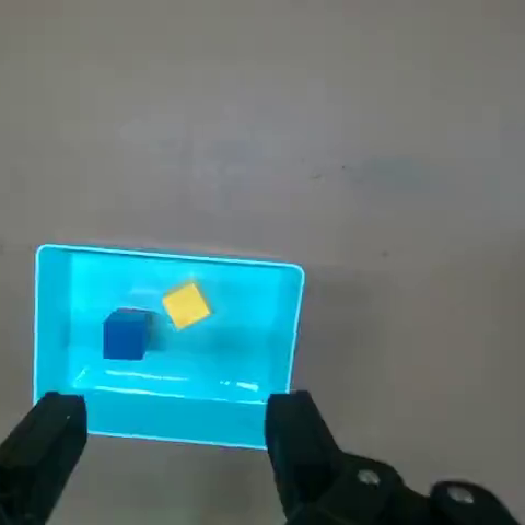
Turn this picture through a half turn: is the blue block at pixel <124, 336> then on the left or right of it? Right
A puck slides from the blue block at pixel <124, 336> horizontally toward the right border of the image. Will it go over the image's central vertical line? Yes
